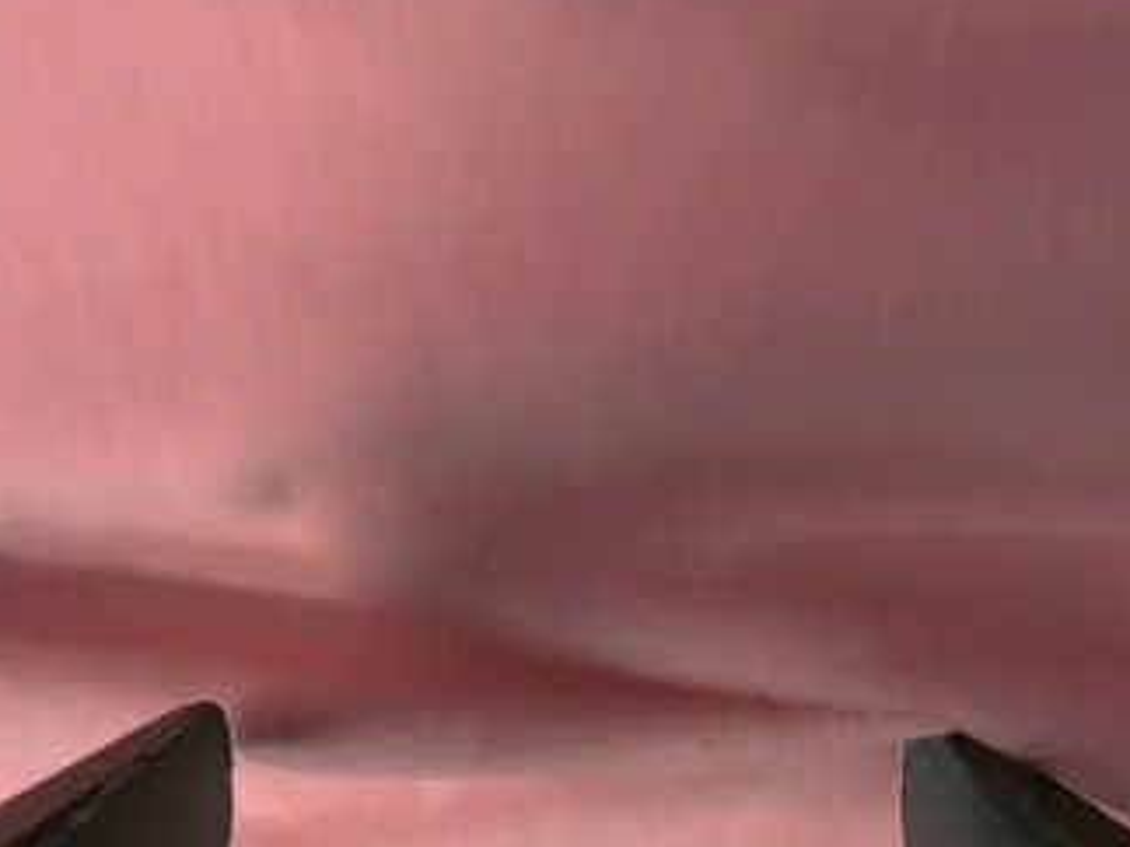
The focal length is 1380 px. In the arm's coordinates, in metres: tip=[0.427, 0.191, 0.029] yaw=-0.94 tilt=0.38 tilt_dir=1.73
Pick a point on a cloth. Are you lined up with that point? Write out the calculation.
Cloth: at (617, 281)
Spot straight below the gripper: (585, 686)
Gap right in the picture ≈ 0.004 m
Gap up in the picture ≈ 0.050 m
Picture right, in the arm's axes = (cos(yaw), sin(yaw)) = (cos(-0.94), sin(-0.94)) = (0.590, -0.808)
Picture up, in the arm's axes = (-sin(yaw), cos(yaw)) = (0.808, 0.590)
Move = gap right * picture right + gap up * picture up = 0.004 * (0.590, -0.808) + 0.050 * (0.808, 0.590) = (0.043, 0.026) m
Target = tip + move = (0.427, 0.191) + (0.043, 0.026) = (0.470, 0.217) m
Length of the move = sqrt(0.043^2 + 0.026^2) = 0.050 m
Lined up (within 0.02 m)? 0.050 >= 0.02, so no
